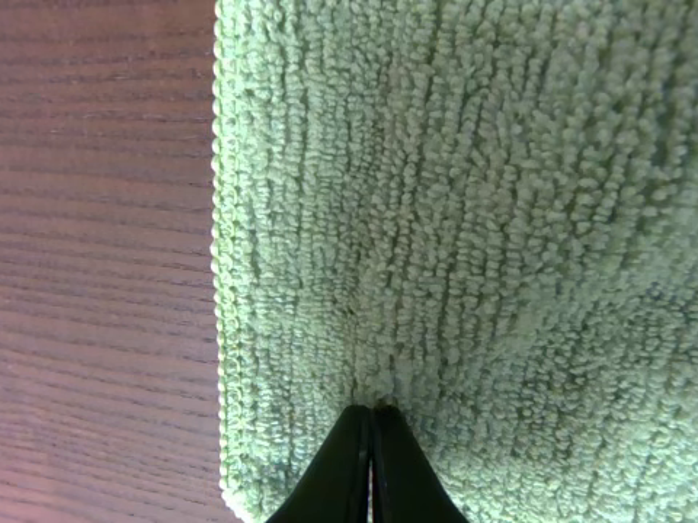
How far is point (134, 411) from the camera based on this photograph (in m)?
0.11

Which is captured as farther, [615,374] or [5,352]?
[5,352]

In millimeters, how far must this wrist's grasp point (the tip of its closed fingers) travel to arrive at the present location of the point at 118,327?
56

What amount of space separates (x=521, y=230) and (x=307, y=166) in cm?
3.5

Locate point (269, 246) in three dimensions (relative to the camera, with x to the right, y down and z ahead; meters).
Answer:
(-0.014, -0.003, 0.082)

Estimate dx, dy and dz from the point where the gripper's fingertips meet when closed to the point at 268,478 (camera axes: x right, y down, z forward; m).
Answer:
(-0.020, 0.012, 0.004)

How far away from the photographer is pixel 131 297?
9.7 cm

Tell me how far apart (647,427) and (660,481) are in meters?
0.01

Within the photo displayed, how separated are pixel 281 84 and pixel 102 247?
0.05 meters

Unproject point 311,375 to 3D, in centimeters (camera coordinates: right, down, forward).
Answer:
(-0.7, 2.1, 8.9)

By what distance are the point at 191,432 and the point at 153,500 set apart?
0.03 m

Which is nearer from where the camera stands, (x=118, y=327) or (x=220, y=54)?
(x=220, y=54)

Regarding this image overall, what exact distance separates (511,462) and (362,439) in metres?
0.03

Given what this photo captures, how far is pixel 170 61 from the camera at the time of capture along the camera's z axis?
7.9cm

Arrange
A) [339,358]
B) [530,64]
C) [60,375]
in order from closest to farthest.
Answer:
1. [530,64]
2. [339,358]
3. [60,375]

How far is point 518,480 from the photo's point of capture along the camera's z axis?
0.09 m

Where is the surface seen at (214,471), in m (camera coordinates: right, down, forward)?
(-0.030, 0.047, 0.106)

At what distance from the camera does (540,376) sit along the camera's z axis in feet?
0.27

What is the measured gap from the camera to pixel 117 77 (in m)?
0.08

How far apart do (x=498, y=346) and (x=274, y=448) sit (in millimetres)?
49

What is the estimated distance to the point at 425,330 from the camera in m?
0.08

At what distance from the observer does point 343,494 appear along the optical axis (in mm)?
61

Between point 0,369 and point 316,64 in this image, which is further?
point 0,369

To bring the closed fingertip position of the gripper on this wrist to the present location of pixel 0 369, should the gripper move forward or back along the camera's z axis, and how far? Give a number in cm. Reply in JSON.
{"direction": "forward", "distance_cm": 2.2}

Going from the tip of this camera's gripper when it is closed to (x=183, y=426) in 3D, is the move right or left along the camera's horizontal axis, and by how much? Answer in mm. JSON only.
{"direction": "left", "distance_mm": 39}

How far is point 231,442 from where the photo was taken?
0.321 feet

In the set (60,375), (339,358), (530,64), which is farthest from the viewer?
(60,375)
